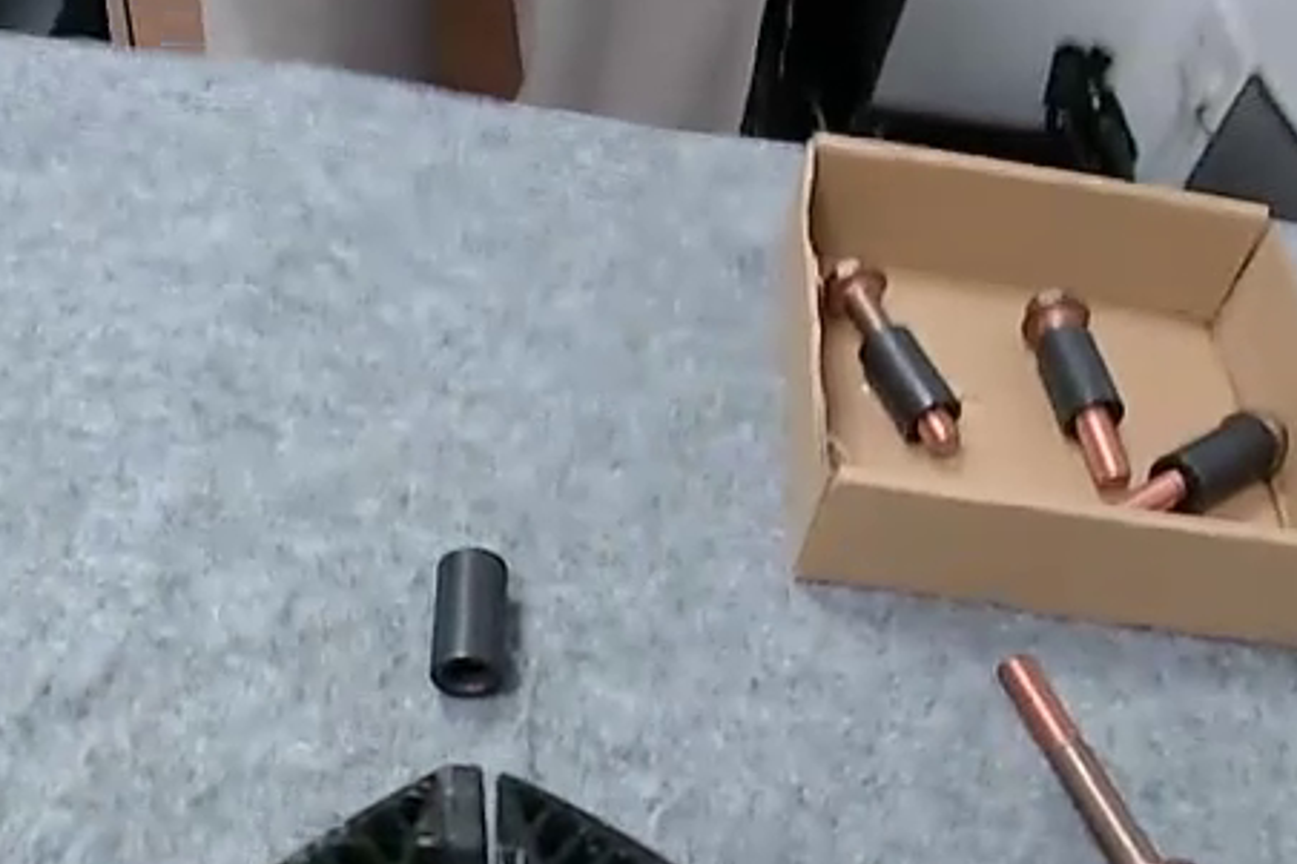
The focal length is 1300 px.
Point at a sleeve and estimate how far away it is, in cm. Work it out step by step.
Pixel: (469, 618)
Endpoints: (472, 546), (472, 696)
Apparent span = 696 - 546 = 150 px
Actual span ≈ 3.7 cm
Distance from the camera = focal length · actual span / apparent span = 1300 · 3.7 / 150 = 32.1 cm
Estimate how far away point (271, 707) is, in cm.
32.2
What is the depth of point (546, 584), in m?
0.348
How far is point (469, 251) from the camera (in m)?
0.439
